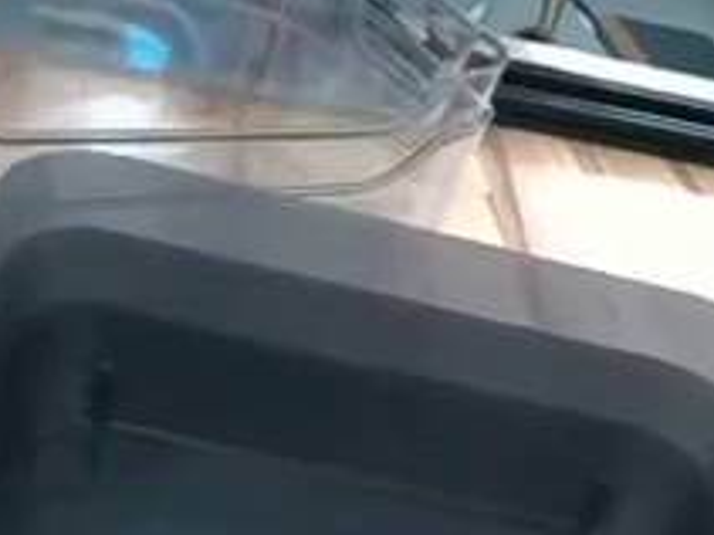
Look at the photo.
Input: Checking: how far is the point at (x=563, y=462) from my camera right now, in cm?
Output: 30.9 cm.
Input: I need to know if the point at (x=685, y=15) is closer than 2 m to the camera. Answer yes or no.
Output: No.
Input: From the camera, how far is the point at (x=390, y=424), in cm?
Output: 30.9 cm.
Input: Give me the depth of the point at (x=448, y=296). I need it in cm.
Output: 29.5 cm.
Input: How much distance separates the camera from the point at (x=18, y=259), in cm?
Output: 27.4 cm.
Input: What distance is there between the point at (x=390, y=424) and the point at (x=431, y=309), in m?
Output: 0.038 m.
